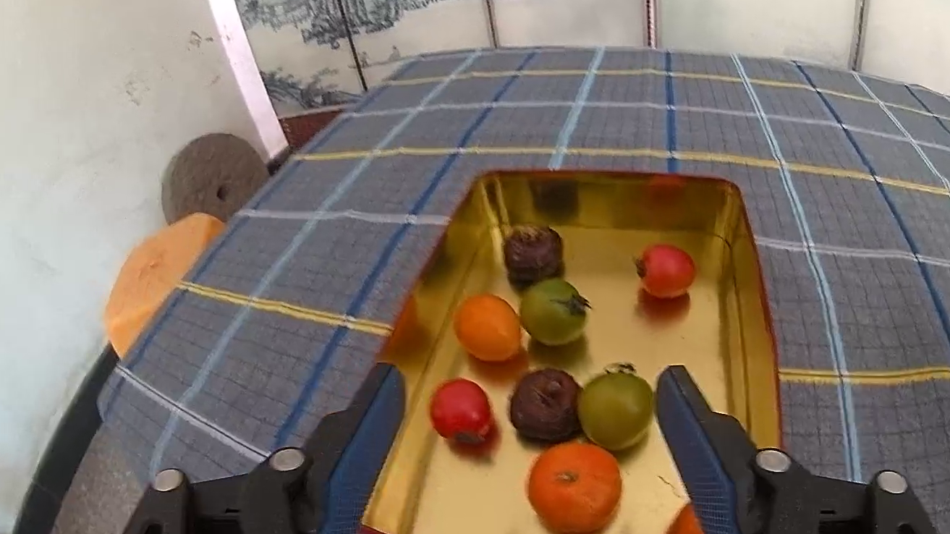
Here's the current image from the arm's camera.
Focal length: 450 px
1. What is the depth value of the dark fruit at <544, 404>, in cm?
20
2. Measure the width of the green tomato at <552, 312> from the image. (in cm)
3
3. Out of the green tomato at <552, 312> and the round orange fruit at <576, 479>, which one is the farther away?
green tomato
